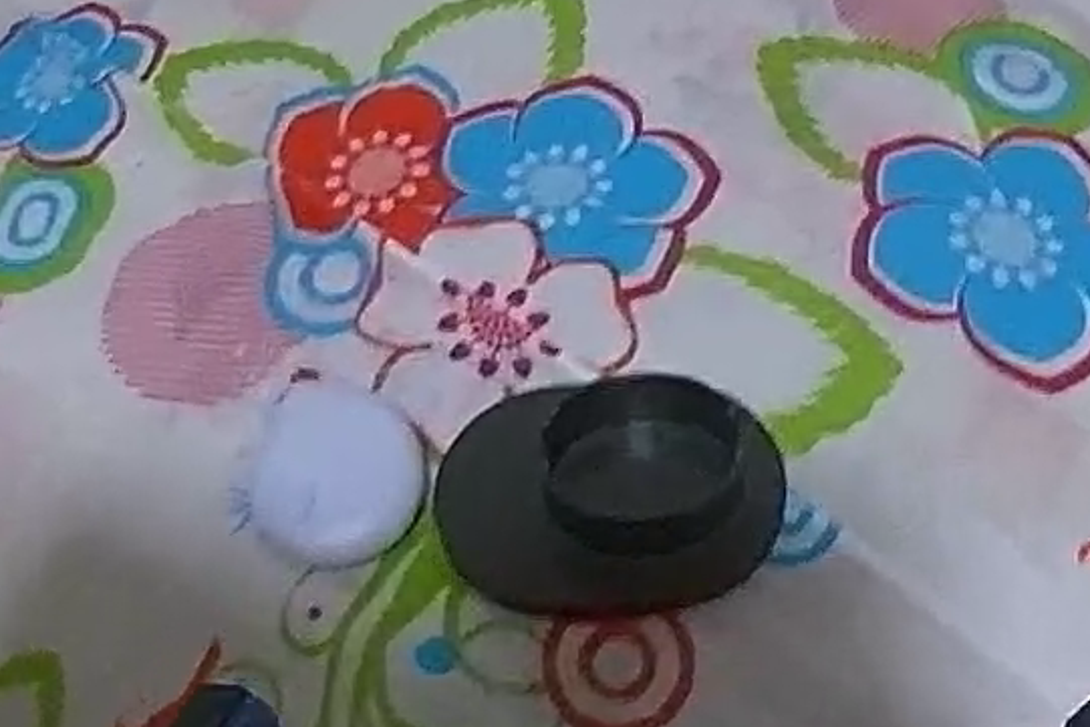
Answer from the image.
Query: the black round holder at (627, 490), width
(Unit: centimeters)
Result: About 4.7 cm, judging by the image.
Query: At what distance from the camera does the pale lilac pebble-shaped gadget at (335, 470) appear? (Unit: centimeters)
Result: 25.2 cm, roughly.
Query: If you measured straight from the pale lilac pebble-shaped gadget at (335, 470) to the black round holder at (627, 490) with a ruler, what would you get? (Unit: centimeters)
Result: approx 6.2 cm
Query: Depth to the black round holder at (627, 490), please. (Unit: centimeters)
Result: The camera is 24.2 cm from the black round holder at (627, 490).
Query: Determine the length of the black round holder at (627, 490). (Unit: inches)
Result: I'd say 2.8 in.
